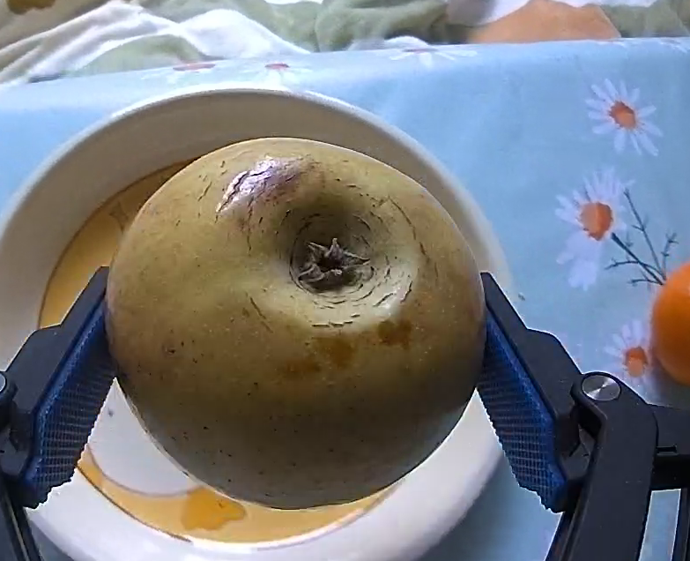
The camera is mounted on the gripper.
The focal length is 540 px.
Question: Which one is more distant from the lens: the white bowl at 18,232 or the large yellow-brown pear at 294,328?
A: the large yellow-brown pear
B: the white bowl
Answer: B

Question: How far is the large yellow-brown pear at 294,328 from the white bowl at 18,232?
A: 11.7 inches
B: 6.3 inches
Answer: B

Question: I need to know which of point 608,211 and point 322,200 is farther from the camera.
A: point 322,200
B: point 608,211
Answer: B

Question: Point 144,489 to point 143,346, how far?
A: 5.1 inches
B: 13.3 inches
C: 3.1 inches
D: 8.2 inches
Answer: A

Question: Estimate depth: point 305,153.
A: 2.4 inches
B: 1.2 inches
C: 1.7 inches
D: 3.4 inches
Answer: D

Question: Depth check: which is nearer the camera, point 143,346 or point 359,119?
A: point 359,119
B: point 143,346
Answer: B

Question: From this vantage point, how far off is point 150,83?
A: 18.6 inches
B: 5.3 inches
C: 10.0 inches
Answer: C

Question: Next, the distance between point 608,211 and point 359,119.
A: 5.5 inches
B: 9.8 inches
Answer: A

